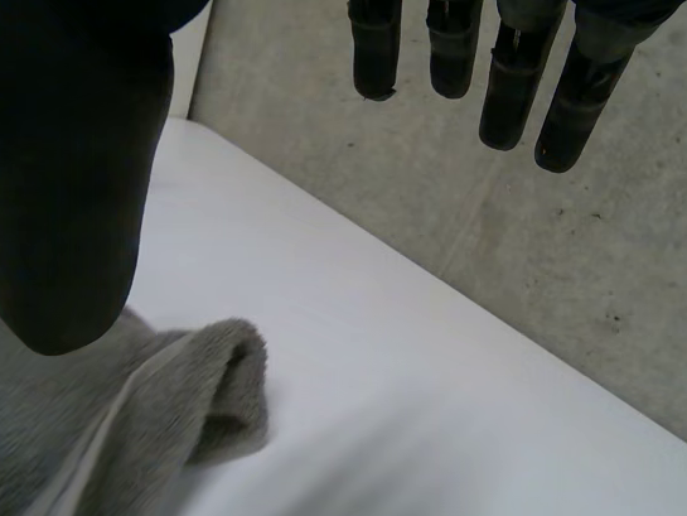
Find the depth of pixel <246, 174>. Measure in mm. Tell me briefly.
Pixel <246, 174> is at a depth of 783 mm.
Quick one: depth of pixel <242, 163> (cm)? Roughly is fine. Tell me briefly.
The camera is separated from pixel <242, 163> by 82 cm.
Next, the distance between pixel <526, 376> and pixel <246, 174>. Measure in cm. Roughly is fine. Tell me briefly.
distance from pixel <526, 376> to pixel <246, 174> is roughly 50 cm
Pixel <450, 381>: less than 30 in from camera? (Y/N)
Y
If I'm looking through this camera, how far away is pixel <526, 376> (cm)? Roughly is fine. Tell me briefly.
The range from the camera to pixel <526, 376> is 53 cm.
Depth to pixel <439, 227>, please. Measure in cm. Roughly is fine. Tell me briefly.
The camera is separated from pixel <439, 227> by 67 cm.
